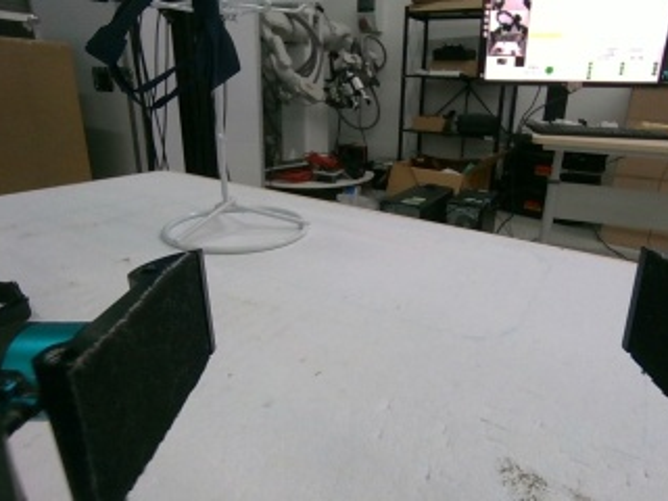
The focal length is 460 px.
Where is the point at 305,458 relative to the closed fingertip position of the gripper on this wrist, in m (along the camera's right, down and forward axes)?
(-0.029, 0.077, 0.072)

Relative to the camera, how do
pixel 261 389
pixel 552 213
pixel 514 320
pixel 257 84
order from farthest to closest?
pixel 257 84, pixel 552 213, pixel 514 320, pixel 261 389

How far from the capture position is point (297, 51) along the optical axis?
298.3 cm

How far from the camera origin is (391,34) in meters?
3.241

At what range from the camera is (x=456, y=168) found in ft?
9.175

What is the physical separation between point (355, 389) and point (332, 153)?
130.36 inches

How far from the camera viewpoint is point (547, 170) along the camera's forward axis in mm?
2593

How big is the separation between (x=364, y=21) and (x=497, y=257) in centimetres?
323.9

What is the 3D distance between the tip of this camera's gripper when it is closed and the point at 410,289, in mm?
223

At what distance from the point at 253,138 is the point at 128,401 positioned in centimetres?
275.8

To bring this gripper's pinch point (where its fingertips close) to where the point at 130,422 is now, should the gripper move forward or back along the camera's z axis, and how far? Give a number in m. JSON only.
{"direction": "back", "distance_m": 0.043}

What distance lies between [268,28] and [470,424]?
2.931 metres

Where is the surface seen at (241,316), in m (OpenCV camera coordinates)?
(-0.058, 0.041, 0.292)

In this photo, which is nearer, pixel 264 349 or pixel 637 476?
pixel 637 476

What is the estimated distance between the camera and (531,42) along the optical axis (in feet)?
4.975

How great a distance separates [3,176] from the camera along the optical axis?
182.1cm

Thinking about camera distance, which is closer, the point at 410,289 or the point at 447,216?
the point at 410,289

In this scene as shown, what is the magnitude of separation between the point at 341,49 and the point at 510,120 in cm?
125.4

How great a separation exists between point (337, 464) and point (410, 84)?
11.402 feet

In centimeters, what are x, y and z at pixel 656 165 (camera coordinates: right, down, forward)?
(154.6, -40.6, 204.5)

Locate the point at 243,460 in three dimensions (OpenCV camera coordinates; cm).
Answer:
(-3.6, 8.3, 18.3)

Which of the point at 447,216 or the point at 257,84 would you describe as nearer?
the point at 447,216

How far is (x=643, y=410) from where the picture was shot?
20.3 centimetres

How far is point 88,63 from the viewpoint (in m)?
2.198

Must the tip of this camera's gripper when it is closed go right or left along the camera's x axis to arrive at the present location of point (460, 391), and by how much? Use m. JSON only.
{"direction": "right", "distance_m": 0.045}

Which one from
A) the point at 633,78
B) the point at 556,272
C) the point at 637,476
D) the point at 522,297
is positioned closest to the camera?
the point at 637,476

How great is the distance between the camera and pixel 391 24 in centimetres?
321.5
